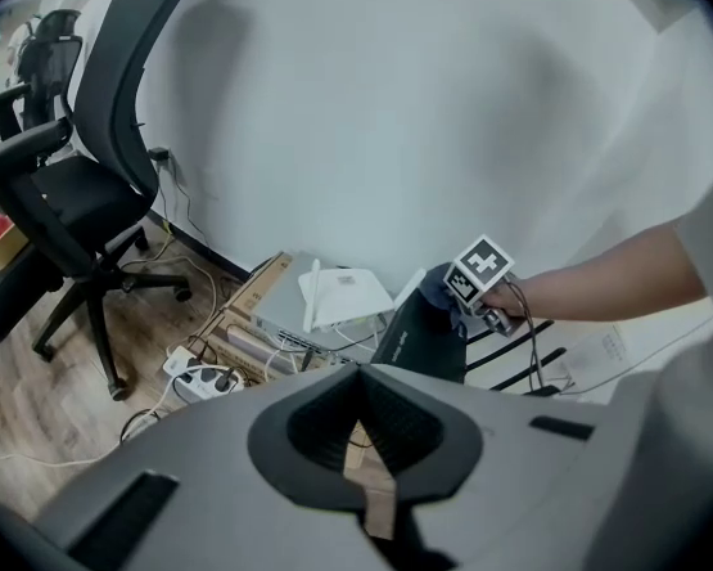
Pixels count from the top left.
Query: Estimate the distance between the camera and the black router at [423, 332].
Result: 0.370 m
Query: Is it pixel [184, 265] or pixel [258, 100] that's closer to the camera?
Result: Pixel [258, 100]
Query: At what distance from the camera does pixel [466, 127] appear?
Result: 0.253 m
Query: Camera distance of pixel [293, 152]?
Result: 0.364 m
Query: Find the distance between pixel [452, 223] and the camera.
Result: 0.378 m
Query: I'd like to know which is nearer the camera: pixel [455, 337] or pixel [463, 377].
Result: Pixel [463, 377]
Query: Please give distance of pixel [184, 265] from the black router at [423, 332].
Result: 0.924 m
